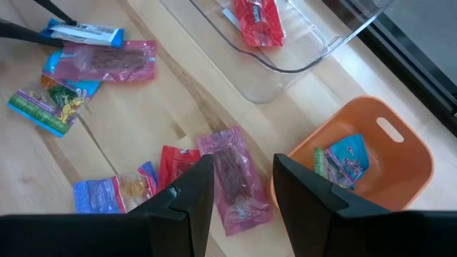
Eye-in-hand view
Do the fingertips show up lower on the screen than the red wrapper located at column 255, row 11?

yes

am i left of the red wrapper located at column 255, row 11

yes

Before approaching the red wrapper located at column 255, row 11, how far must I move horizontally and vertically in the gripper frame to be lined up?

2.6cm right, 9.2cm up

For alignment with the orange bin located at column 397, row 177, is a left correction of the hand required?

no

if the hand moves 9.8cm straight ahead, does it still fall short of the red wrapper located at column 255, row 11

yes

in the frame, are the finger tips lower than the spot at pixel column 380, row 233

no

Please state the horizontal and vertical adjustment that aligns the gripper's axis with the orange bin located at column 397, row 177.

17.2cm right, 8.2cm down

